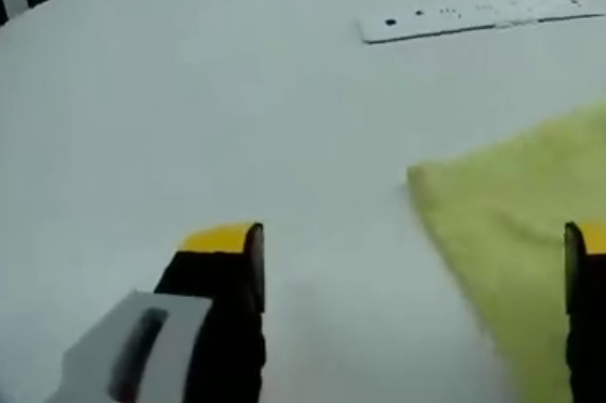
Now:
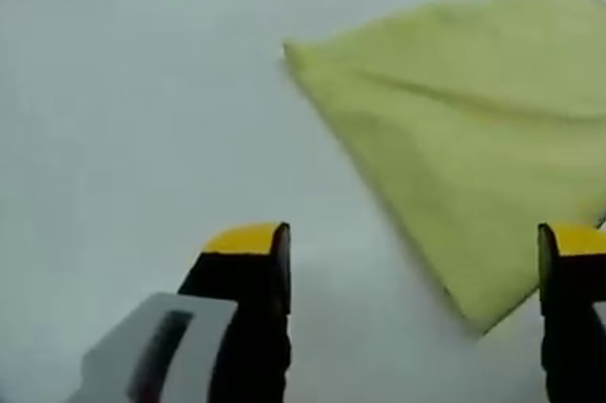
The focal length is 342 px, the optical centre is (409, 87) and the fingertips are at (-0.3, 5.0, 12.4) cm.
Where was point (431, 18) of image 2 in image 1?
[581, 132]
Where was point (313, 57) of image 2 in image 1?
[444, 190]
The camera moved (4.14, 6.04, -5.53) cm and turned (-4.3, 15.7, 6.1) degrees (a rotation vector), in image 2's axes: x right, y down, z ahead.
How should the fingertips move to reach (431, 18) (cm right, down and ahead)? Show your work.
Match in image 1: (581, 132)
Lens distortion: significant, but it mostly cancels in the depth
With the camera's turn undone = (581, 132) rotated by (4.3, -15.7, -6.1) degrees = (477, 91)
Shift in y = 91 - 18 = 73 px
Pixels from centre = 91 - 87 = 4 px
Depth = (focal length * move down - pixels from centre * move ahead) / shift = (342 * 6.04 - 4 * (-5.53)) / 73 = (2065.68 - (-22.12)) / 73 = 2087.8 / 73 = 28.6 cm
Right of the camera = (x - centre x) * depth / focal length = (431 - 409) * 28.6 / 342 = 1.8 cm
Down from the camera = (y - centre y) * depth / focal length = (18 - 87) * 28.6 / 342 = -5.8 cm
Offset = (right, down, depth) - fingertips = (1.8, -5.8, 28.6) - (-0.3, 5.0, 12.4) = (2.1, -10.8, 16.2) cm
Between the fingers? no
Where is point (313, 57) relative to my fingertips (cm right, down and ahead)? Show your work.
Match in image 1: (444, 190)
Lens distortion: small
With the camera's turn undone = (444, 190) rotated by (4.3, -15.7, -6.1) degrees = (359, 164)
Shift in y = 164 - 57 = 107 px
Pixels from centre = 164 - 87 = 77 px
Depth = (focal length * move down - pixels from centre * move ahead) / shift = (342 * 6.04 - 77 * (-5.53)) / 107 = (2065.68 - (-425.81)) / 107 = 2491.49 / 107 = 23.3 cm
Right of the camera: about -6.8 cm
Down from the camera: about -2.1 cm
Offset = (right, down, depth) - fingertips = (-6.8, -2.1, 23.3) - (-0.3, 5.0, 12.4) = (-6.5, -7.1, 10.9) cm
Between the fingers? no
